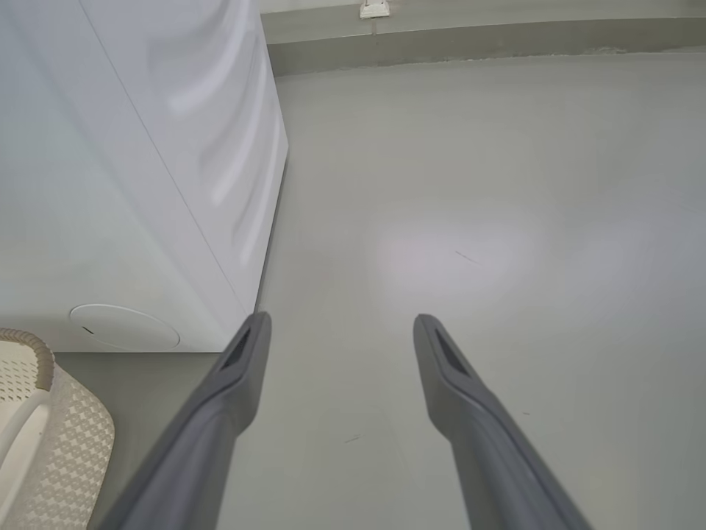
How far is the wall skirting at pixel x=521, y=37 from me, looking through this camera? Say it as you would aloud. Seventy-eight centimetres.
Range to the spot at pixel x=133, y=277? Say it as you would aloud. Twenty-eight centimetres.
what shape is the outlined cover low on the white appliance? Round, looks oval from here
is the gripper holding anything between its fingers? No, it's empty
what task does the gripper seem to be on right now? No clear task is visible; the open gripper is just over a mostly bare floor.
